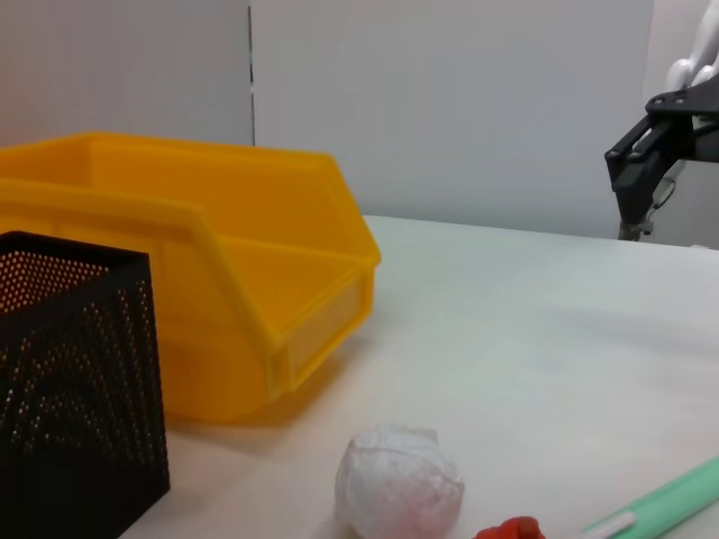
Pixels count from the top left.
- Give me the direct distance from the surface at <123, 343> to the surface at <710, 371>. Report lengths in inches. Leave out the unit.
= 13.6
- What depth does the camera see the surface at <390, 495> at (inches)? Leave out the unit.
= 10.2
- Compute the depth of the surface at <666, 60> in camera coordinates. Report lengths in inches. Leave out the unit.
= 89.3
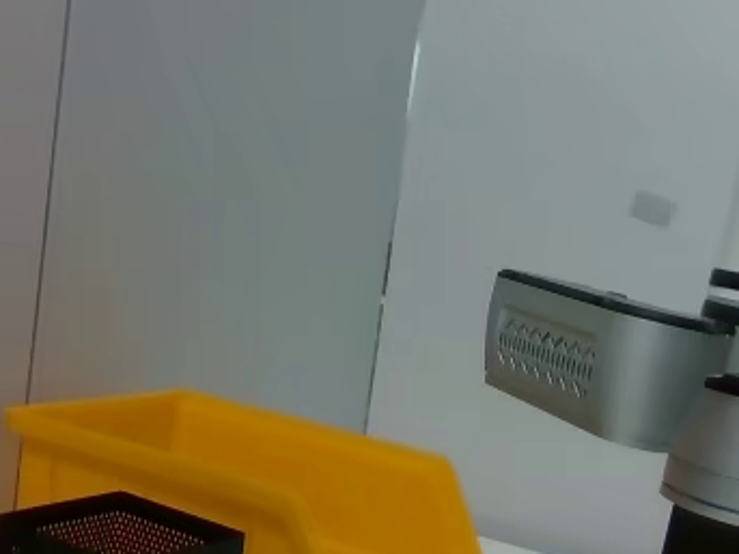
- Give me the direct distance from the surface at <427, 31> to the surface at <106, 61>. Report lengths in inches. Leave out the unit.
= 15.3
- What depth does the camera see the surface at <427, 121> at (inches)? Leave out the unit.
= 41.1
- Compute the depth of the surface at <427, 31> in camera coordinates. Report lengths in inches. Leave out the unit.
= 40.9
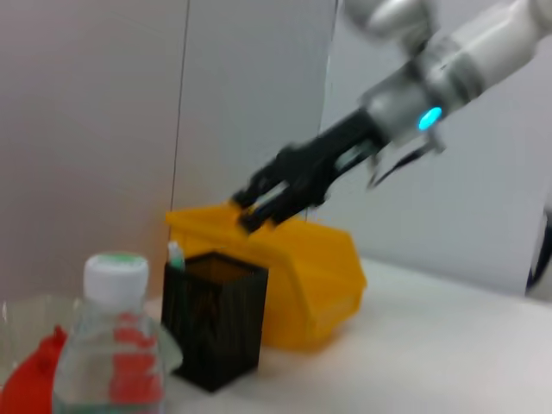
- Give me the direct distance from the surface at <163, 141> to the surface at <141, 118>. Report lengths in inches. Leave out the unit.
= 1.8
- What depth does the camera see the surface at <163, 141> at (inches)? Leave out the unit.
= 25.0
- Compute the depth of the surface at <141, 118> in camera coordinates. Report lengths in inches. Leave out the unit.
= 23.5
